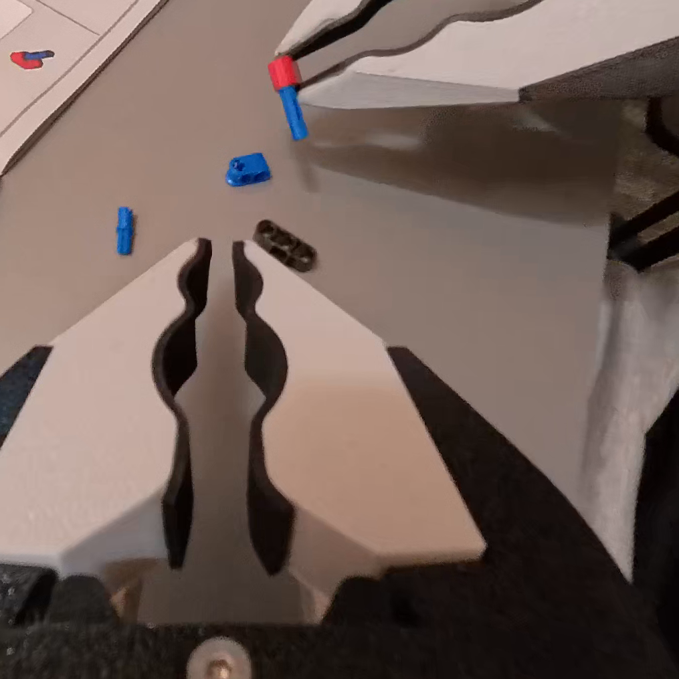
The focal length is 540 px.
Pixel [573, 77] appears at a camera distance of 14.8 cm.
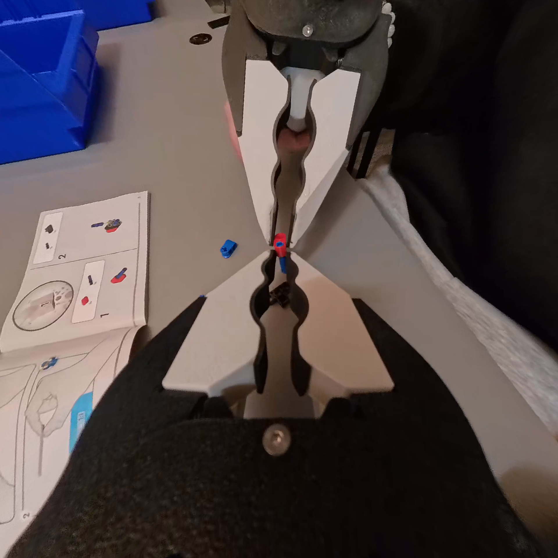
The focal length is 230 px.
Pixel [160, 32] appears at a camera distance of 37.9 cm.
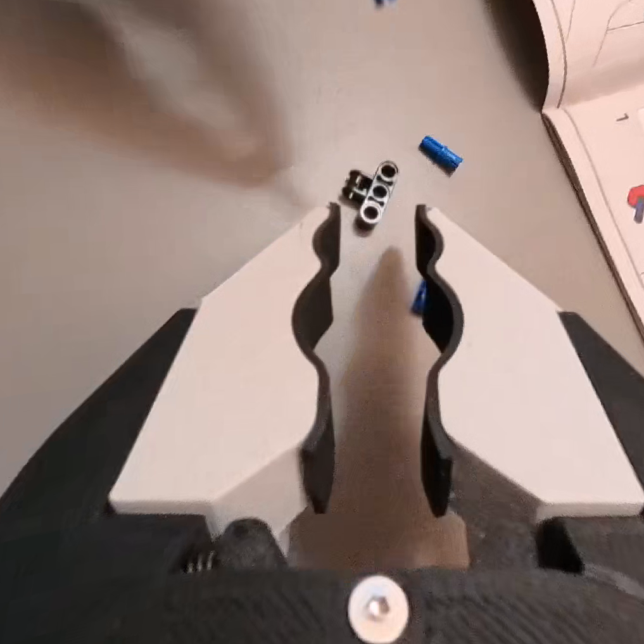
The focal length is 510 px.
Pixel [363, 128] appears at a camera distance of 17.1 cm.
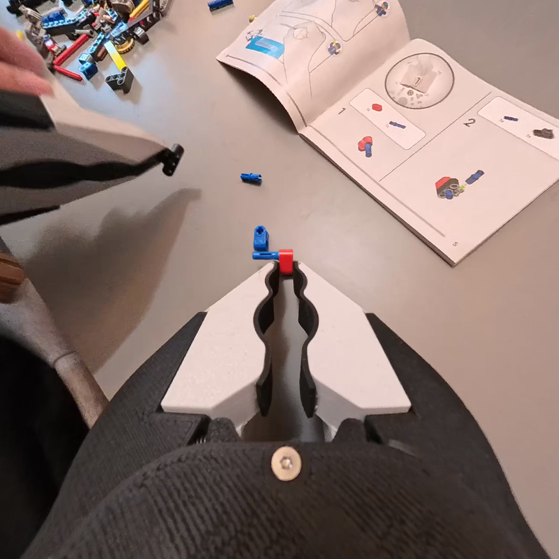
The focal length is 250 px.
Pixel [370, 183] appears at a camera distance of 16.0 cm.
